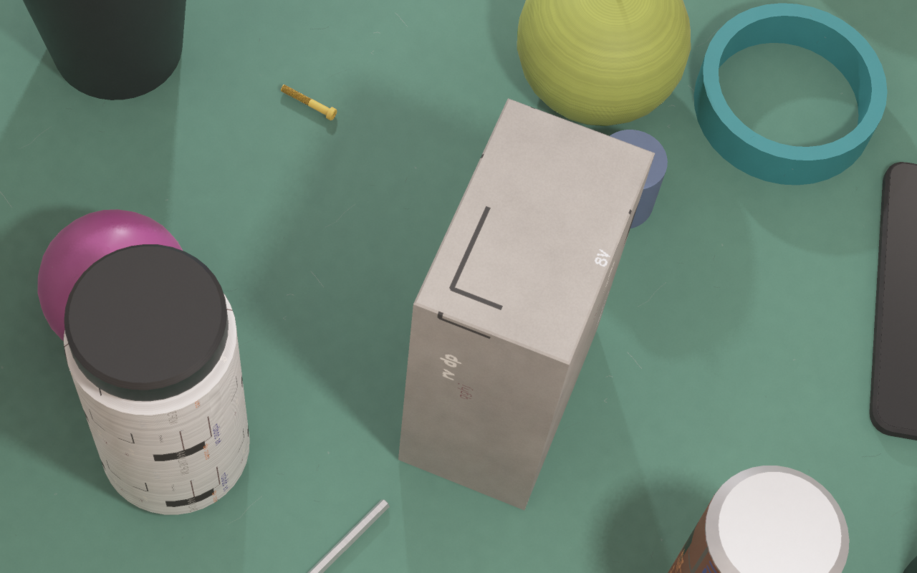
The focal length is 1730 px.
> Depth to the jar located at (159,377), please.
I'd say 628 mm.
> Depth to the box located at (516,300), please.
I'd say 627 mm.
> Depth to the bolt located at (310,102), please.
I'd say 844 mm.
